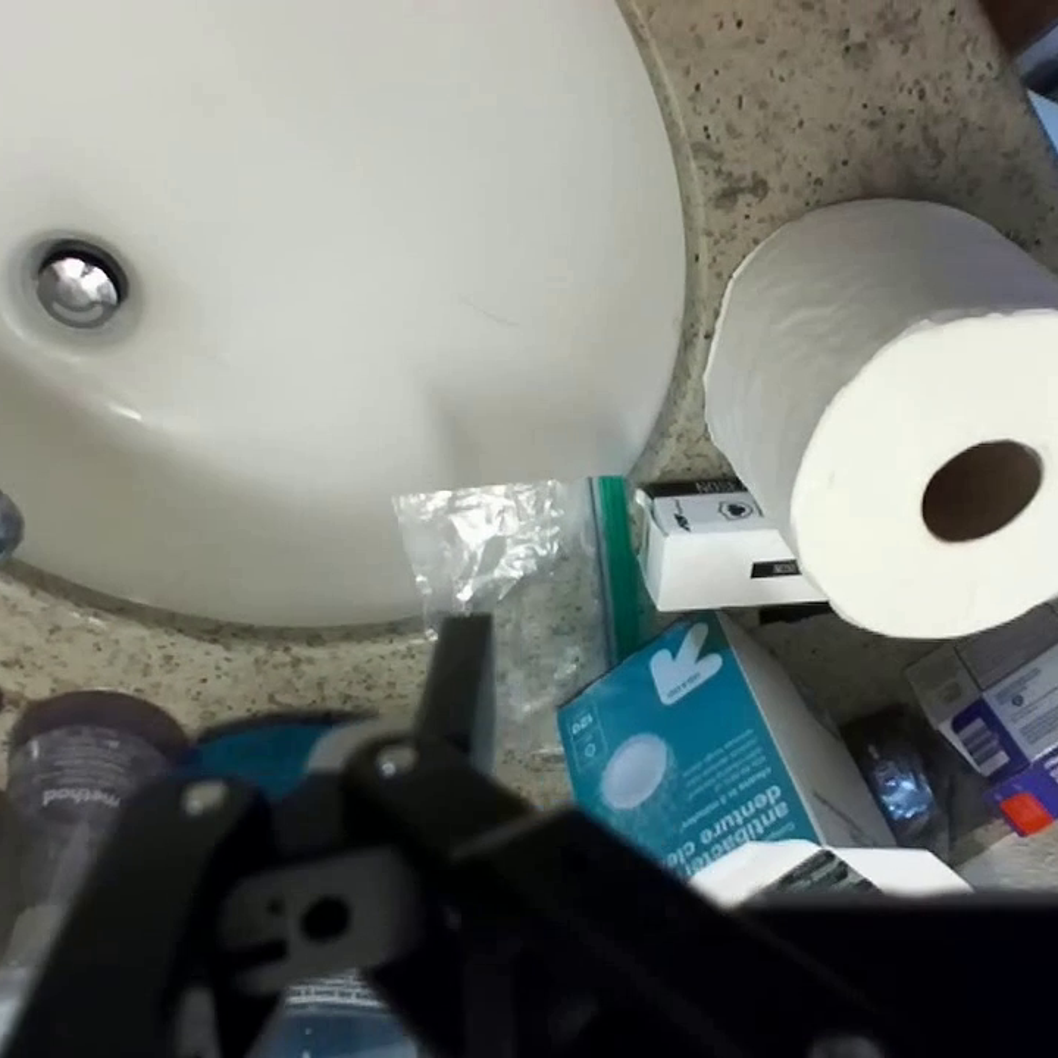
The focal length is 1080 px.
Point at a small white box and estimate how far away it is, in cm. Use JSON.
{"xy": [714, 560], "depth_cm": 46.1}
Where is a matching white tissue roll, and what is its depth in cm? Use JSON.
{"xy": [942, 406], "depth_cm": 34.4}
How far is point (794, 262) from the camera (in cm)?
40.1
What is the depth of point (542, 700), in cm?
54.6
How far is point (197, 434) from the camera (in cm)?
57.3
